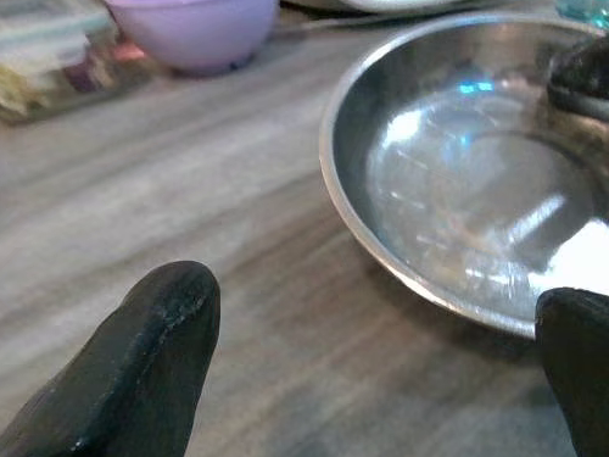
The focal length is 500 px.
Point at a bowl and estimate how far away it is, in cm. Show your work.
Location: (207, 32)
Endpoints: (132, 39), (275, 20)
Apparent span = √((275 - 132)² + (39 - 20)²) = 144 px
Real span ≈ 10.8 cm
Distance = focal length · real span / apparent span = 500 · 10.8 / 144 = 37.5 cm
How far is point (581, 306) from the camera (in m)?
0.086
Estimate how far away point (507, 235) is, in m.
0.185
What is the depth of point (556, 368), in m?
0.094
